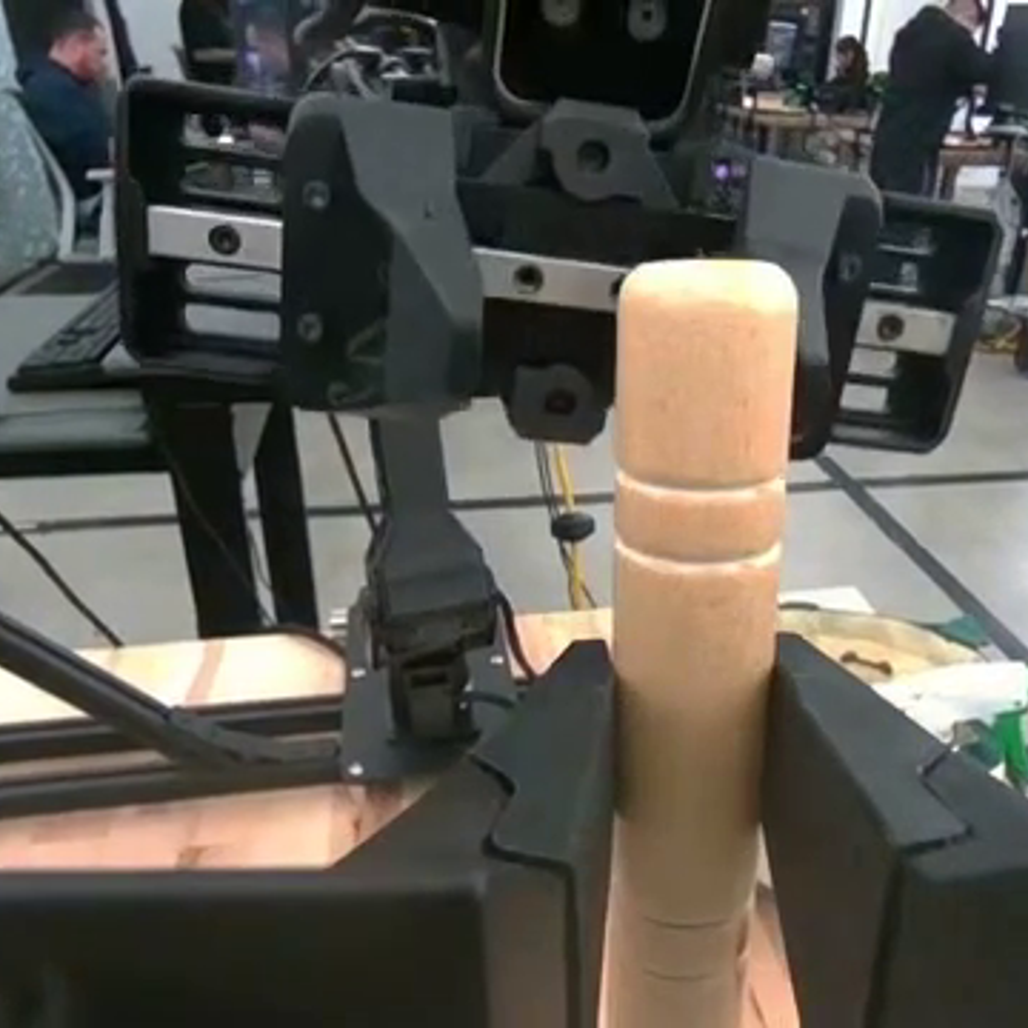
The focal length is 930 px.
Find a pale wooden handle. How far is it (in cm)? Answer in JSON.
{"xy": [706, 318], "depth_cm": 7.9}
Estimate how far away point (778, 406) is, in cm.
8.5
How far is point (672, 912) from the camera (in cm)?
9.7
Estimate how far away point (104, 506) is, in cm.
279.5
